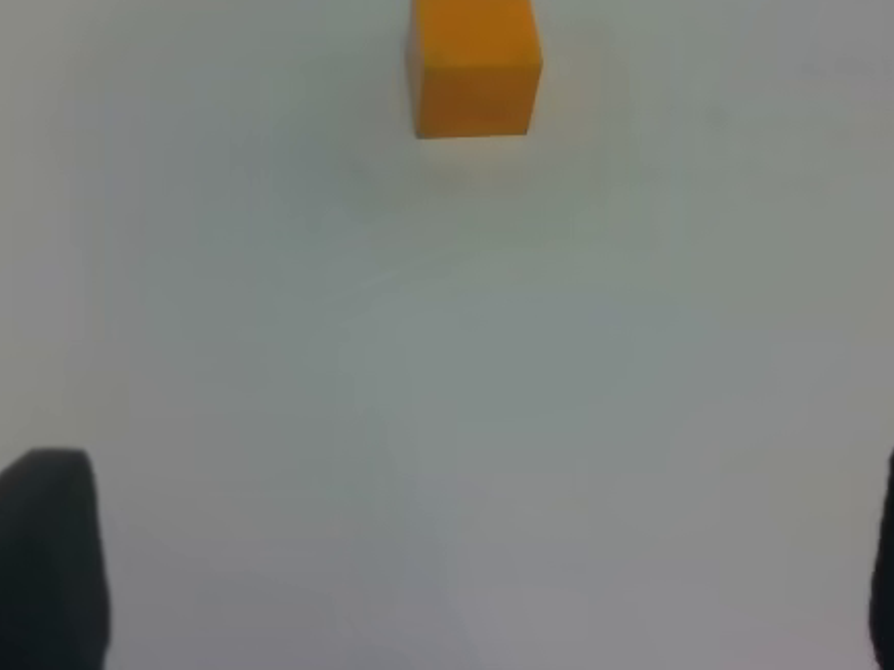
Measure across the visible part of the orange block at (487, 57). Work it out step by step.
Real span: about 4.3 cm
Opposite edges: (409, 57), (540, 57)
Span in pixels = 540 - 409 = 131 px
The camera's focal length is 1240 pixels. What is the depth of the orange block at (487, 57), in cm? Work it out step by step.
Distance from the camera = focal length * real span / span in pixels = 1240 * 4.3 / 131 = 40.7 cm
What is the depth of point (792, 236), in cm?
40.9
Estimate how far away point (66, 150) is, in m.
0.40
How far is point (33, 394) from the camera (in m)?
0.35
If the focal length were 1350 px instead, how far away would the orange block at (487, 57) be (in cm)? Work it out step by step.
Distance from the camera = focal length * real span / span in pixels = 1350 * 4.3 / 131 = 44.3 cm
